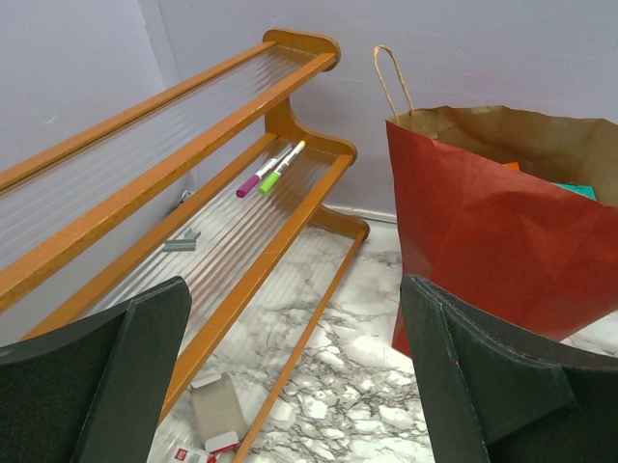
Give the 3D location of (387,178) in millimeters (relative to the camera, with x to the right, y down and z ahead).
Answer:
(131, -101, 662)

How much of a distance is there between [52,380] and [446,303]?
0.313 feet

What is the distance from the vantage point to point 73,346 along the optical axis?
0.08 m

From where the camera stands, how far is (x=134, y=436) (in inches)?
3.97

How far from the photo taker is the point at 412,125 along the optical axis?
1.654 feet

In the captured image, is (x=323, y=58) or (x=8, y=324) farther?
(x=323, y=58)

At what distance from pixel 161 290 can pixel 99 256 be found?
344 millimetres

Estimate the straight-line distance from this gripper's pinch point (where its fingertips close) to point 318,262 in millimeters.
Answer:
457

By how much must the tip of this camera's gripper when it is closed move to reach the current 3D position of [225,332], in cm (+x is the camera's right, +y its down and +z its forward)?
(-6.8, 6.4, 17.8)

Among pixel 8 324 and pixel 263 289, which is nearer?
pixel 8 324

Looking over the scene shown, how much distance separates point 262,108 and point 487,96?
14.30 inches

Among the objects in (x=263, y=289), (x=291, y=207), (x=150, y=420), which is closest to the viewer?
(x=150, y=420)

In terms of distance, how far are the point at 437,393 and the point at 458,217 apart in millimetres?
326

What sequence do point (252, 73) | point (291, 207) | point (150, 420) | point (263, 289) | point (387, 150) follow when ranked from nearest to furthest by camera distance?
point (150, 420) < point (252, 73) < point (291, 207) < point (263, 289) < point (387, 150)

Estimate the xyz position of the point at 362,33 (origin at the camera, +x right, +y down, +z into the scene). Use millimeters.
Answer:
(68, -277, 512)

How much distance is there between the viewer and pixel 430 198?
43.0cm

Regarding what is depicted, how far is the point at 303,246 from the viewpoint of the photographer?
24.91 inches

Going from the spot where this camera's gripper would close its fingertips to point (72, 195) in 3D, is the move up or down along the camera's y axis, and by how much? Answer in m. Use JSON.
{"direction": "up", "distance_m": 0.046}

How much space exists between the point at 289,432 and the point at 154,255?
0.797ft

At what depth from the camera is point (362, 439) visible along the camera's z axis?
16.26 inches

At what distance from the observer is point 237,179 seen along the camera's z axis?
506mm

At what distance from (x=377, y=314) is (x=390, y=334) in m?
0.04

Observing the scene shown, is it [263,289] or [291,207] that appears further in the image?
[263,289]

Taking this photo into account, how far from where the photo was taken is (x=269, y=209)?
18.44 inches

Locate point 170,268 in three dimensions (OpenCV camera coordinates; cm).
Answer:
(-14.6, 3.3, 38.6)

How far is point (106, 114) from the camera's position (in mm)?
474

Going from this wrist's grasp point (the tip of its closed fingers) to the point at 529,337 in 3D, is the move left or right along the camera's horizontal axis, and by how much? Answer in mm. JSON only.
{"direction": "right", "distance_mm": 56}
